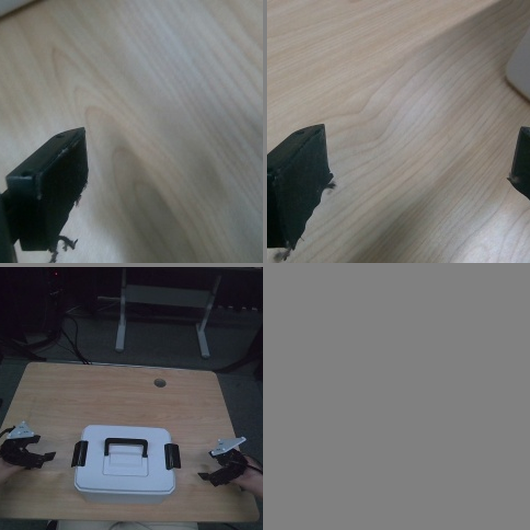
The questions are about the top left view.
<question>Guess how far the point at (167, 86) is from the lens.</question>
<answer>14.2 cm</answer>
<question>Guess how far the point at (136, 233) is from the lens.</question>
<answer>12.2 cm</answer>
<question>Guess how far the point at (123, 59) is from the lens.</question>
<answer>14.9 cm</answer>
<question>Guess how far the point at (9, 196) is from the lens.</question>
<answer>6.8 cm</answer>
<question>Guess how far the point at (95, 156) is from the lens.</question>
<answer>13.5 cm</answer>
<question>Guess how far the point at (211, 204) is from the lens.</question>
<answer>12.2 cm</answer>
